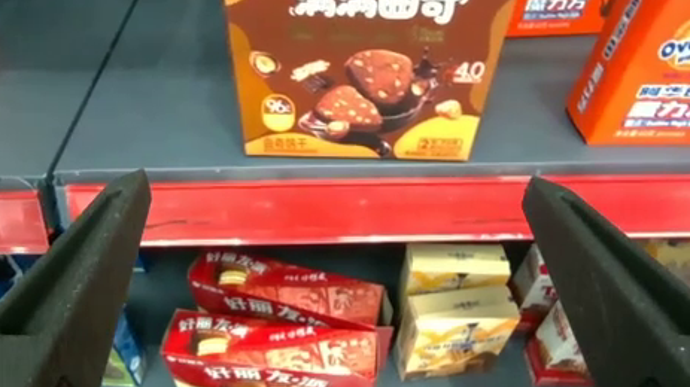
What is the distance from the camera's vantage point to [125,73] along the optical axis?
1.198 feet

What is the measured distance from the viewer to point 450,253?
0.580 metres

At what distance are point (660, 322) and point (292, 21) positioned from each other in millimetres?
194

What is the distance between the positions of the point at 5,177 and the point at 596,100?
14.17 inches

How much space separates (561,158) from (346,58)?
0.149 m

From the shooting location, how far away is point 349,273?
2.107 ft

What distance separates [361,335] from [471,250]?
0.165 metres

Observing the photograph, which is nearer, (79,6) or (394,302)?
(79,6)

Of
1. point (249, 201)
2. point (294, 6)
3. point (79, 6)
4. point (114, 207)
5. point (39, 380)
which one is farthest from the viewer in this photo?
point (79, 6)

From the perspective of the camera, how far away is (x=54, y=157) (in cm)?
30.1

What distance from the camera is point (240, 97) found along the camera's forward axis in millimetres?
261

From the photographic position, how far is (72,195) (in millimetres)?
293

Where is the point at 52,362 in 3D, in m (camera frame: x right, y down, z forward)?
(-0.043, 0.025, 0.069)

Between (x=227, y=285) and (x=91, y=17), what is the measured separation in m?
0.318

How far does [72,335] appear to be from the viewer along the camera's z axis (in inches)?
2.97

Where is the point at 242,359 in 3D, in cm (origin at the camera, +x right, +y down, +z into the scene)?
(-11.1, 18.0, 51.8)

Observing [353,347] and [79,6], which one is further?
[353,347]

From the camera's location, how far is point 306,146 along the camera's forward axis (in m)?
0.288

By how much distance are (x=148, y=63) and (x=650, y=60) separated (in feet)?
1.094

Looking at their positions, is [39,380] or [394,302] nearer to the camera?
[39,380]

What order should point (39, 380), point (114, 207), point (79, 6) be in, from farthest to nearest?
point (79, 6)
point (114, 207)
point (39, 380)

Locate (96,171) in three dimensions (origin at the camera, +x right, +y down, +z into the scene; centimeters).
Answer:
(-15.4, -1.3, 29.1)

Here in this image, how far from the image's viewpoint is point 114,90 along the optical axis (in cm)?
35.0
